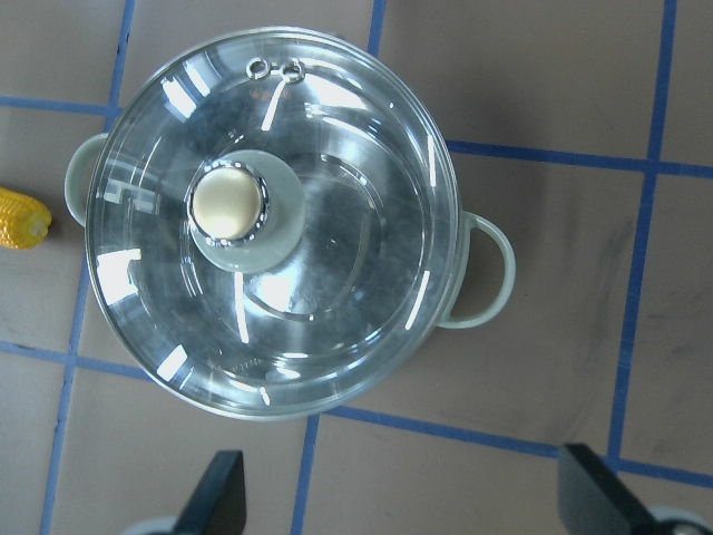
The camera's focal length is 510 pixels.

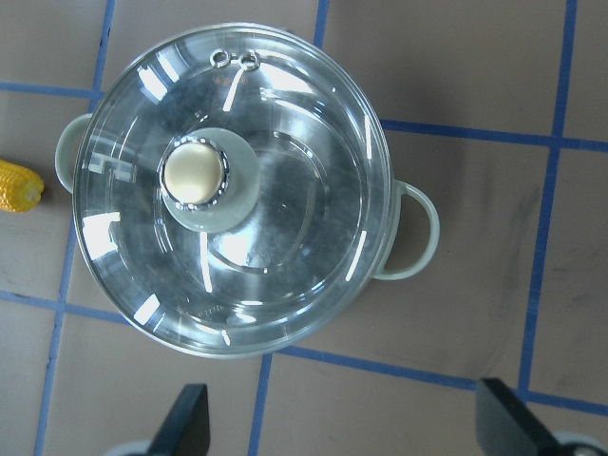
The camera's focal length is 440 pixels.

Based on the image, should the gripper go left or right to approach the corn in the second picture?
left
